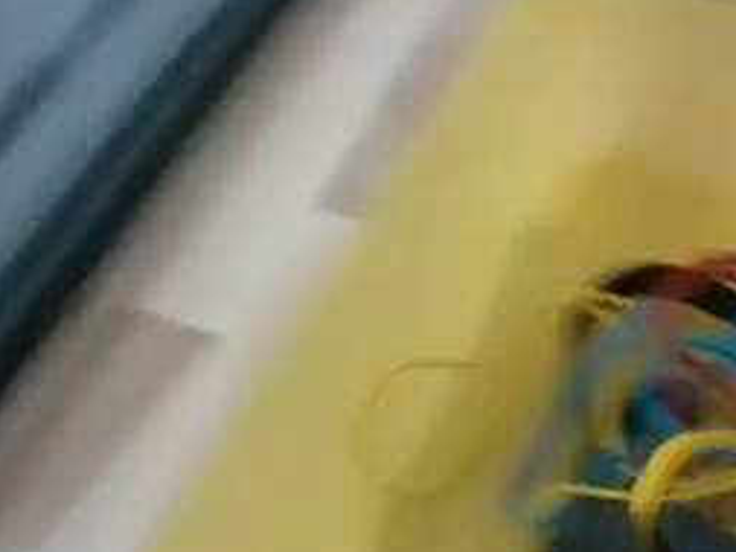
**Is the point at (176, 27) more than 700 millimeters from where the picture was taken? Yes or no?**
no

**Is the point at (240, 1) more than 200 millimeters from where the picture was taken? Yes or no?**
yes

**Is the point at (71, 332) more than 700 millimeters from where the picture was taken? Yes or no?**
no

**Is the point at (126, 88) more than 750 millimeters from where the picture was taken? Yes or no?**
no

**Is the point at (283, 294) more than 400 millimeters from where the picture was taken? Yes or no?**
no

**Is the point at (318, 233) more than 200 millimeters from where the picture was taken? Yes or no?**
yes

**Along the viewing direction, how far away is the point at (440, 169)? A rough figure will do. Tell me briefly.**
The depth is 308 millimeters.

